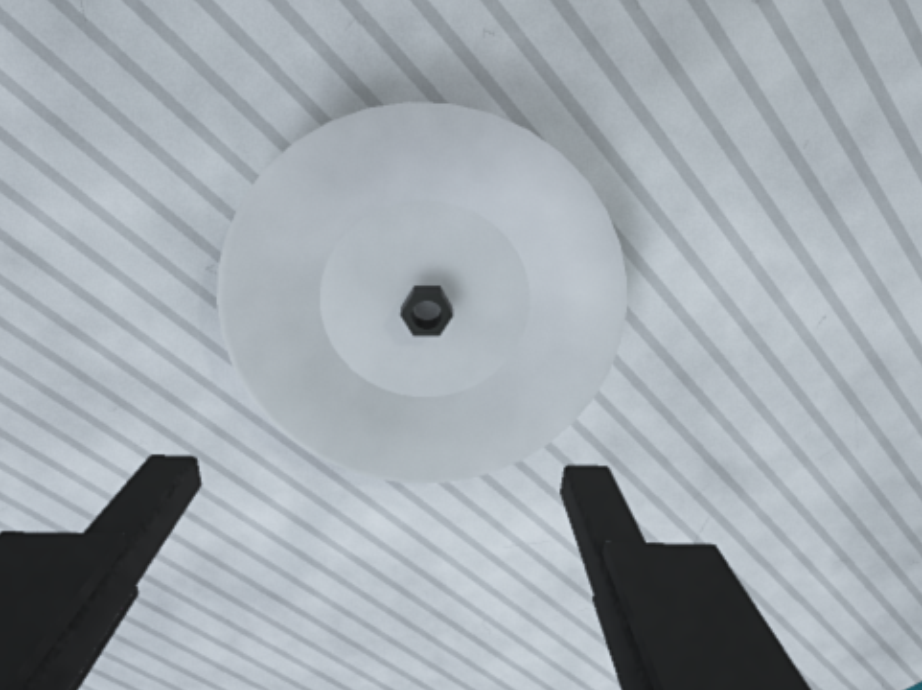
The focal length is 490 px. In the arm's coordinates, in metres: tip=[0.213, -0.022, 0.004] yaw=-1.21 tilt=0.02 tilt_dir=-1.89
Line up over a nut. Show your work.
Nut: at (426, 324)
Where the gripper would land: (404, 315)
Error right in the picture ~ 0.010 m
Error up in the picture ~ -0.003 m
Picture right, in the arm's axes = (cos(yaw), sin(yaw)) = (cos(-1.21), sin(-1.21)) = (0.353, -0.936)
Picture up, in the arm's axes = (-sin(yaw), cos(yaw)) = (0.936, 0.353)
Move = error right * picture right + error up * picture up = 0.010 * (0.353, -0.936) + (-0.003) * (0.936, 0.353) = (0.001, -0.010) m
Goal = tip + move = (0.213, -0.022) + (0.001, -0.010) = (0.214, -0.032) m
Length of the move = sqrt(0.001**2 + (-0.010)**2) = 0.010 m
Already lined up (within 0.02 m)? 0.010 < 0.02, so yes
